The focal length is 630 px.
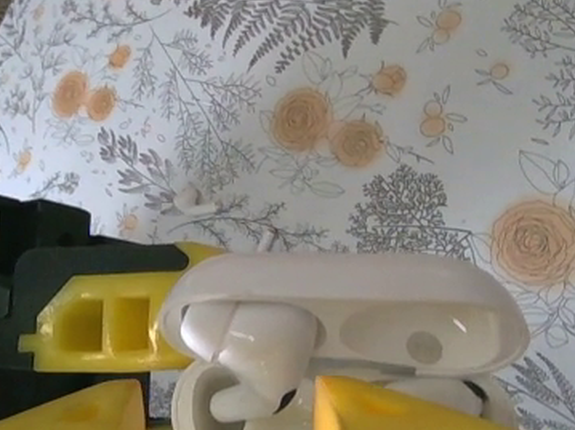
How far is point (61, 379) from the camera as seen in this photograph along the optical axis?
14.8 centimetres

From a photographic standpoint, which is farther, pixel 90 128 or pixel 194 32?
pixel 90 128

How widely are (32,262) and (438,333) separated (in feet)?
0.270

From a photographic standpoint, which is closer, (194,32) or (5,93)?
(194,32)

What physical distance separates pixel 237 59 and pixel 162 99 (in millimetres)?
65

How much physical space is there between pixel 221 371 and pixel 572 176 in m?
0.240

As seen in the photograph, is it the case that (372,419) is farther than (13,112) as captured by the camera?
No

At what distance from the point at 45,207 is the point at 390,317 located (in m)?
0.101

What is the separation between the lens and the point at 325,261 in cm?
10.3

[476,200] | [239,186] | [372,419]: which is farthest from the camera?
[239,186]

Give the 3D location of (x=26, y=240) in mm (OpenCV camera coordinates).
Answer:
(-69, 7, 161)

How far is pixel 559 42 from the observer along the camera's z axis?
314 millimetres

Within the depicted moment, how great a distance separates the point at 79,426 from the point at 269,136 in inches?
12.51

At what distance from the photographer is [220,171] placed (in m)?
0.397

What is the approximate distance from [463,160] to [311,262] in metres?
0.240

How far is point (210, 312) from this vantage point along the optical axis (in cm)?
10.4

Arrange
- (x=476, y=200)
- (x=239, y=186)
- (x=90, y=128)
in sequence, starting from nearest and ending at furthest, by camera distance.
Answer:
(x=476, y=200), (x=239, y=186), (x=90, y=128)

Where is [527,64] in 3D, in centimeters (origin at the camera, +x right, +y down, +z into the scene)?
(11.9, -7.5, 31.9)

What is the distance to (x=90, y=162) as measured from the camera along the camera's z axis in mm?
457

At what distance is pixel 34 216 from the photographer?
16.1 cm

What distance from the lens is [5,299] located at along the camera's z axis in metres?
0.129

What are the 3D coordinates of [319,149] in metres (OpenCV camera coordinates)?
(0.018, -0.038, 0.366)

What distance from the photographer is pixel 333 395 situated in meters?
0.085
